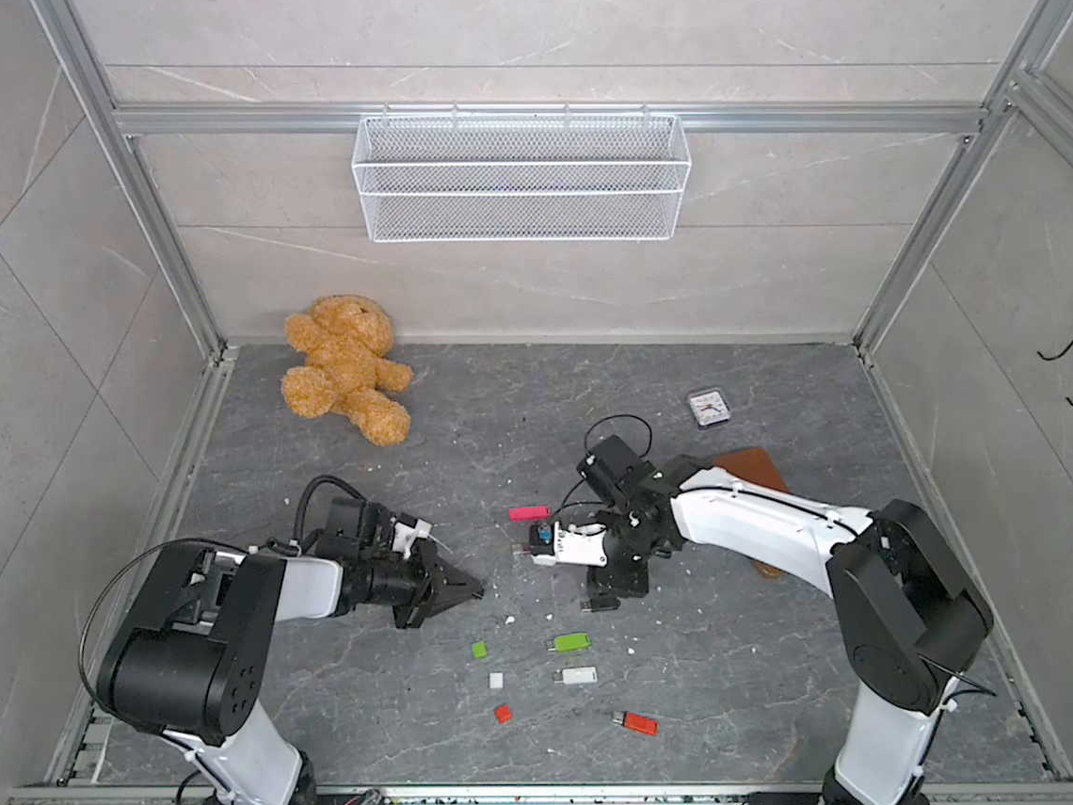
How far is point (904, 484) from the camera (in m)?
1.05
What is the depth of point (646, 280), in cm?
116.6
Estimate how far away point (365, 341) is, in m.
1.14
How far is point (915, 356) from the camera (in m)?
1.15
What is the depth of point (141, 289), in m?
1.06
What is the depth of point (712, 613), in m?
0.92
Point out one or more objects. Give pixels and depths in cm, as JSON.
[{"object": "small square pink-white packet", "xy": [710, 407], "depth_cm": 111.2}, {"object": "white wire mesh basket", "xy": [405, 189], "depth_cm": 95.4}, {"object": "brown teddy bear", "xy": [345, 340], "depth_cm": 111.3}, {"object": "red usb drive", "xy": [641, 724], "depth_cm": 82.1}]
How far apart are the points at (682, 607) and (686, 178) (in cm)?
56.4
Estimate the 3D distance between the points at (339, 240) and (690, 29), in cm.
59.2
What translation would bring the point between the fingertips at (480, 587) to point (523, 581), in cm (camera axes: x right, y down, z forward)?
5.7, 0.3, 4.2
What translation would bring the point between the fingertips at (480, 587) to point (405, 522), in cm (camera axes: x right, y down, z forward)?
-10.2, -8.2, 2.2
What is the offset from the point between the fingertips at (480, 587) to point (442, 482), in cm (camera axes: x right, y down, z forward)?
-6.4, -12.0, 15.0
